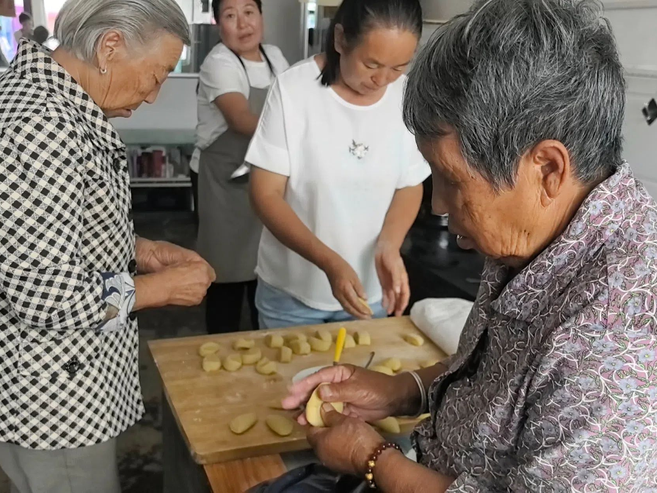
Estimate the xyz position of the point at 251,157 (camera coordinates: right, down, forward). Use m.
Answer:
(-0.18, -0.21, 1.55)

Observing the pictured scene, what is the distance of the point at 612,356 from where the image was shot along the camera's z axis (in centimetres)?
64

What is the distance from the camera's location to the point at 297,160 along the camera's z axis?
158cm

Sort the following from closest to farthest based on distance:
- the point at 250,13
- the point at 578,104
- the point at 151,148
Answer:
the point at 578,104, the point at 250,13, the point at 151,148

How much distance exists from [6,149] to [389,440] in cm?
73

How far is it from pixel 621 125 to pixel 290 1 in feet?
14.1

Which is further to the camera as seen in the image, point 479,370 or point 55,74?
point 55,74

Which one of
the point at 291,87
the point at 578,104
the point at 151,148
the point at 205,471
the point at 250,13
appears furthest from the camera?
the point at 151,148

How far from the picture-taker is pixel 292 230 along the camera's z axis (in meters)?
1.51

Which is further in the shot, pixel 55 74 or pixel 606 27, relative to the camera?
pixel 55 74

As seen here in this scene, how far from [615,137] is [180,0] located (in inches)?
164

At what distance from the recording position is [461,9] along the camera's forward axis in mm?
2498

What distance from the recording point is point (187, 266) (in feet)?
4.13

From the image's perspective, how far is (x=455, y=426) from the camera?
86 centimetres

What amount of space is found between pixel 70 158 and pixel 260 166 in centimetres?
56

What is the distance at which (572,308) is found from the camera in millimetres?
696

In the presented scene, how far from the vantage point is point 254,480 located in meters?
1.01

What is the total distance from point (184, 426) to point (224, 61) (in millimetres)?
1623

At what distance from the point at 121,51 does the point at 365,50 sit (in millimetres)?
545

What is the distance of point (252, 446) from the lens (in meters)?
1.04

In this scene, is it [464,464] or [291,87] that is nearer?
[464,464]

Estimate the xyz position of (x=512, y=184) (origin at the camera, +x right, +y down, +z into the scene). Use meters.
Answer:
(0.20, -0.07, 0.71)

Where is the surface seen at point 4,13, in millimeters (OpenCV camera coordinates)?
(-2117, -1521, 4358)
